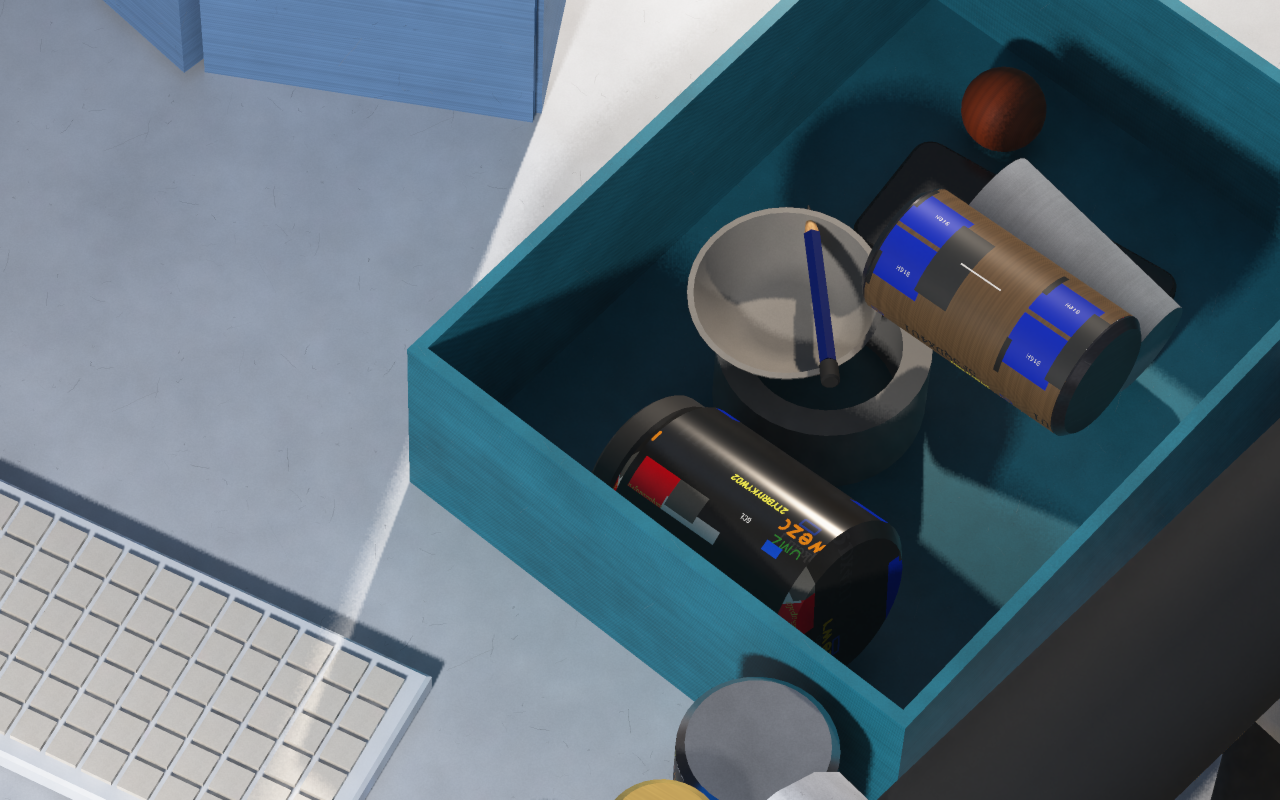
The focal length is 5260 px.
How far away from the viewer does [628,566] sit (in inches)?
95.98

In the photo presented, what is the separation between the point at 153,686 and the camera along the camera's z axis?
2.466m

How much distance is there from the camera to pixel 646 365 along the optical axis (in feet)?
8.477

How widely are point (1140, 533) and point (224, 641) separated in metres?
0.434

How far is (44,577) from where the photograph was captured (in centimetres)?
249.5

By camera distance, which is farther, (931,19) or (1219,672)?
(931,19)

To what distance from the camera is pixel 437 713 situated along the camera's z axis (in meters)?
2.482

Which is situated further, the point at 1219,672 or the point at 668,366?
the point at 668,366

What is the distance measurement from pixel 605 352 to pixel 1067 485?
0.774 ft

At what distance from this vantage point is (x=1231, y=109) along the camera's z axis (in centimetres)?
258.4

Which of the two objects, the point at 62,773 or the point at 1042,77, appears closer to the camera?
the point at 62,773

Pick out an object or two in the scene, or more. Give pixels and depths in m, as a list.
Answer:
- ball [1003, 109]: 2.623 m
- jar [759, 519]: 2.421 m

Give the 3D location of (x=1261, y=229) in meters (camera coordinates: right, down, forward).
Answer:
(0.311, -0.085, 2.636)

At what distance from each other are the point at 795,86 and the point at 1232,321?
0.246 metres

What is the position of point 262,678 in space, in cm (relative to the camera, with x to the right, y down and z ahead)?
(-17.7, 13.1, 247.0)

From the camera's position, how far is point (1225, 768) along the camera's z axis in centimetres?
238.5

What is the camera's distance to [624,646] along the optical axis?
2.502m

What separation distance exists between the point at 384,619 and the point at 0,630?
18.2 cm
